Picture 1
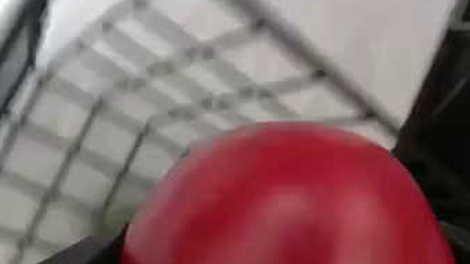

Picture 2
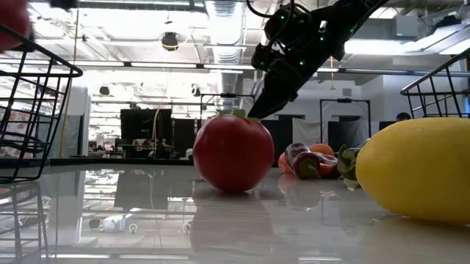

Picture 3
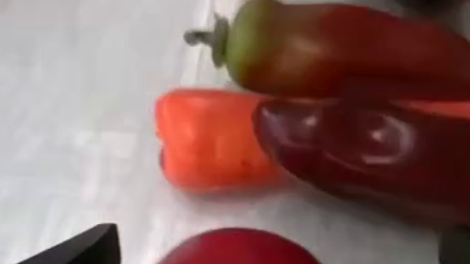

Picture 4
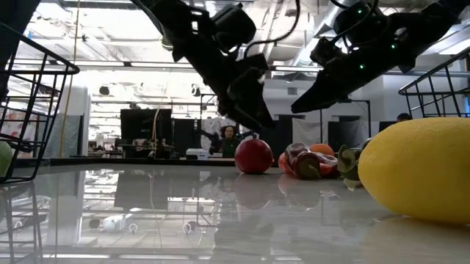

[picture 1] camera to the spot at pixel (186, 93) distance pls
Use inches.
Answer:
~10.3 inches
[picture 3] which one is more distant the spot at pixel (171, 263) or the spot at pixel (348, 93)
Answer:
The spot at pixel (348, 93)
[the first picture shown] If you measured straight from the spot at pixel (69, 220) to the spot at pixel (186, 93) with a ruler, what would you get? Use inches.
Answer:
~3.8 inches
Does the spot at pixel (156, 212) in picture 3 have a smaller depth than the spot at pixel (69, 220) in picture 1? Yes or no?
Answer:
Yes
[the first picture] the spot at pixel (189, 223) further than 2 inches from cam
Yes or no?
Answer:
Yes
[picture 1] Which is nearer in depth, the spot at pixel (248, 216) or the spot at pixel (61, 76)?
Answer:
The spot at pixel (248, 216)
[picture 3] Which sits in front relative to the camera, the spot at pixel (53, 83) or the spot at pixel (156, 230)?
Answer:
The spot at pixel (156, 230)
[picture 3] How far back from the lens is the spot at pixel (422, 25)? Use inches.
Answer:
~7.6 inches
